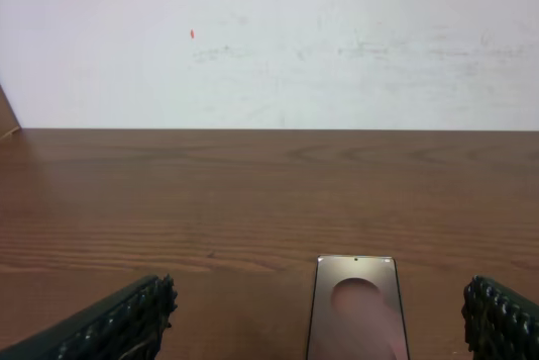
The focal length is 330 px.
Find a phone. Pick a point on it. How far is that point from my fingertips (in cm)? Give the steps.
Where the fingertips would meet: pixel (316, 294), depth ≈ 9.5 cm
Phone: pixel (355, 330), depth ≈ 25.7 cm
Forward = object depth − fingertip depth = 25.7 − 9.5 = 16.2 cm
Right of the fingertips ≈ 2.9 cm
Down from the fingertips ≈ 8.6 cm
Distance = √(forward² + right² + down²) = √(16.2² + 2.9² + 8.6²) = 18.6 cm
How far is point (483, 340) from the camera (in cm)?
9.1
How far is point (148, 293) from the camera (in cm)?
8.9
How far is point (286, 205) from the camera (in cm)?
40.9
